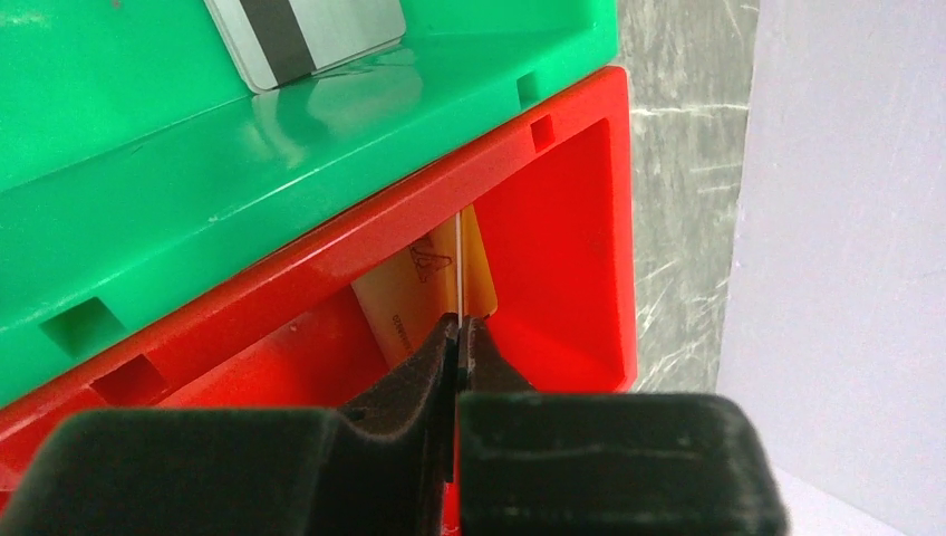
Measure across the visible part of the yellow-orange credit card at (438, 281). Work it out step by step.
Actual size ≈ 5.5 cm
Edges: (368, 320), (486, 256)
Apparent size = √((486 − 368)² + (320 − 256)²) = 134 px
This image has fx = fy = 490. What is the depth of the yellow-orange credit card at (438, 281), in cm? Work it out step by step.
Depth = focal length × actual size / apparent size = 490 × 5.5 / 134 = 20.1 cm
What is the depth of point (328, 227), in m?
0.084
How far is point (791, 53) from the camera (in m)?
0.341
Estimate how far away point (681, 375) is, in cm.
44.8
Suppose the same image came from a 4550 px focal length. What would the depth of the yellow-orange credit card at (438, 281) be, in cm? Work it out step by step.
Depth = focal length × actual size / apparent size = 4550 × 5.5 / 134 = 186.8 cm
